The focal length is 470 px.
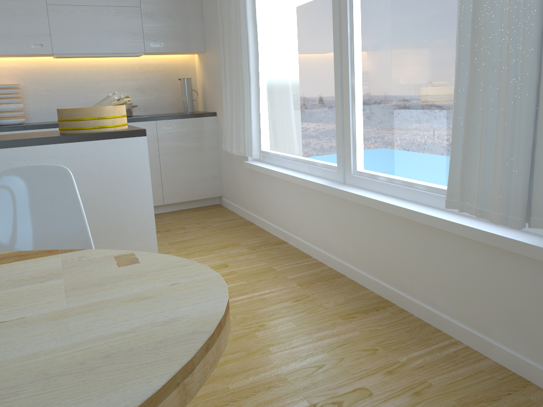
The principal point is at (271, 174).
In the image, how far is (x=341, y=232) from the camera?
2830 mm

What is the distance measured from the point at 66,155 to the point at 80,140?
0.35ft

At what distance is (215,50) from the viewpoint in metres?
4.46

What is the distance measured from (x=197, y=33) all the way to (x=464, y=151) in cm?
351

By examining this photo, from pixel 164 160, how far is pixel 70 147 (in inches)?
79.9

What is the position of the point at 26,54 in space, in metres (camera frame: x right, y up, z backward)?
(-2.12, 1.03, -4.06)

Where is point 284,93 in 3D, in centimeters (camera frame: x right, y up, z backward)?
(10, 60, -348)

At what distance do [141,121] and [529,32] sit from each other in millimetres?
3506

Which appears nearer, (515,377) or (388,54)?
(515,377)

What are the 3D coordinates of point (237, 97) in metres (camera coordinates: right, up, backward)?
(-0.28, 0.62, -3.79)

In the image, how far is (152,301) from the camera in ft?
2.99

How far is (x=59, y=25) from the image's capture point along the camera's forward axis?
4.13 metres

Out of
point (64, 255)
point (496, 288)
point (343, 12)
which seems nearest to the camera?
point (64, 255)

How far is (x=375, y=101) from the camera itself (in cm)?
253

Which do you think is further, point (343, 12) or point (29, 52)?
point (29, 52)

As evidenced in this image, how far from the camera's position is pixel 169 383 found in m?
0.66

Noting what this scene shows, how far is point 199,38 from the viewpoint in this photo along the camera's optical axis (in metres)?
4.68

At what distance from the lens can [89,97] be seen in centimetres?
467

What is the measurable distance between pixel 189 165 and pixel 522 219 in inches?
136

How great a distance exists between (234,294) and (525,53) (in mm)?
1871

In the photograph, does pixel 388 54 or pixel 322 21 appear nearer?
pixel 388 54

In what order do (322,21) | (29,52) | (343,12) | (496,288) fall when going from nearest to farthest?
1. (496,288)
2. (343,12)
3. (322,21)
4. (29,52)

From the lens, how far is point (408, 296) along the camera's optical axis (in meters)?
2.34
